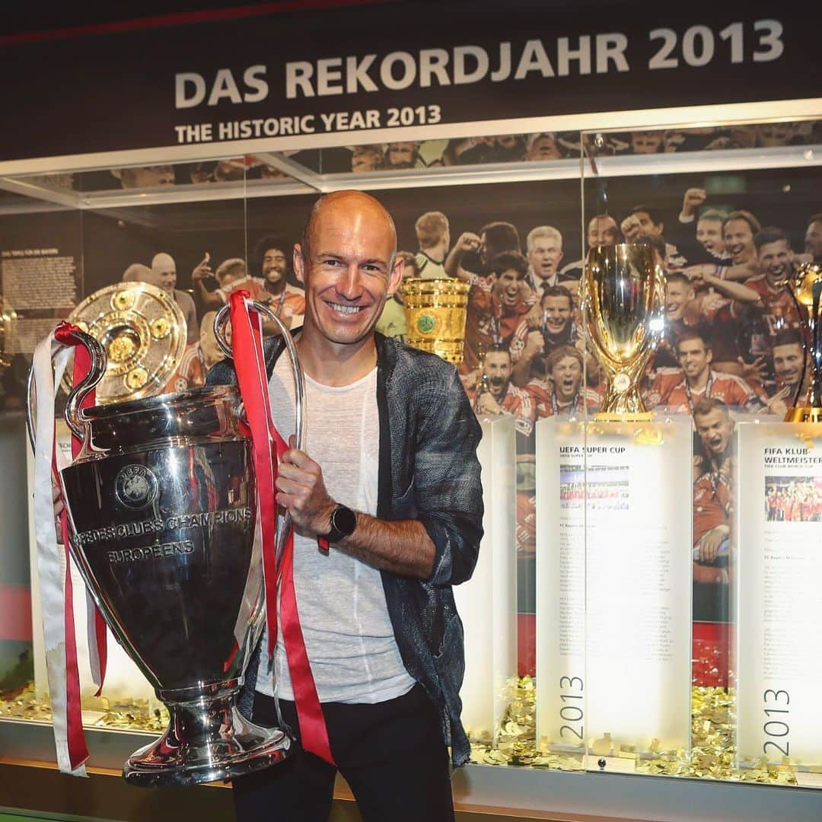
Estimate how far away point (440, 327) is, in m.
2.316
